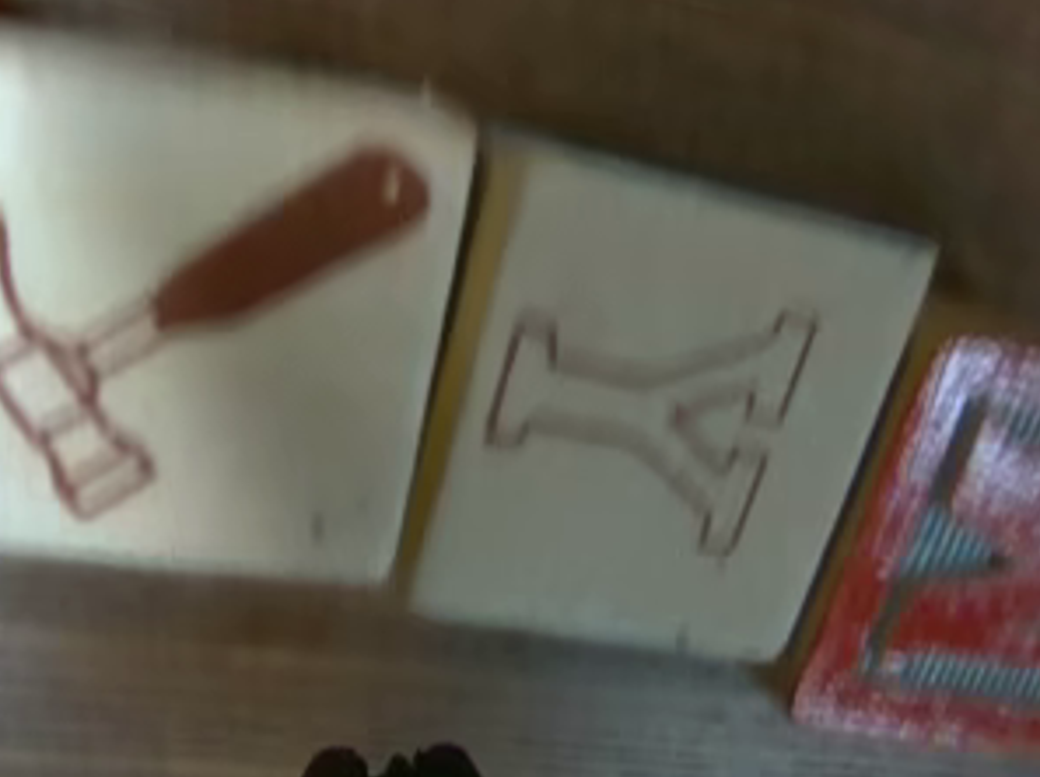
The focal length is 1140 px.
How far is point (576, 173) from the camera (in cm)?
6.8
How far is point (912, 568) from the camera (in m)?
0.081
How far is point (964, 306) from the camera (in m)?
0.109
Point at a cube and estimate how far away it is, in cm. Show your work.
Position in the image: (681, 330)
Edges: (615, 642), (715, 187)
Apparent size = √((715 - 615)² + (642 - 187)²) = 466 px
Real size ≈ 3.2 cm
Depth = focal length · real size / apparent size = 1140 · 3.2 / 466 = 7.8 cm
